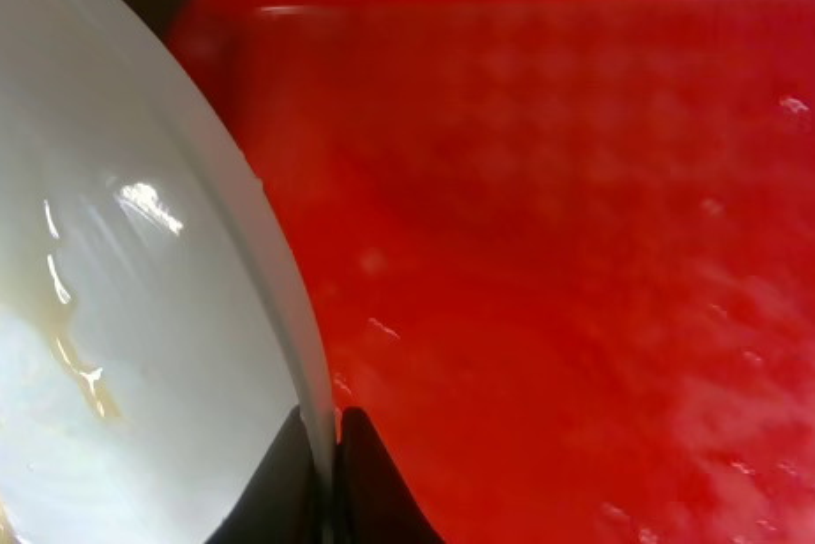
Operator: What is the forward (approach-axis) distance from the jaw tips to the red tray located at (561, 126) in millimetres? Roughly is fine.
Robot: 124 mm
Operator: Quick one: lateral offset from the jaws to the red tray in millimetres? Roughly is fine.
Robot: Right by 81 mm
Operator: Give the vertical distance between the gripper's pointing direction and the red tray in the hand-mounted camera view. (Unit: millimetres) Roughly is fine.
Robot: Up by 19 mm
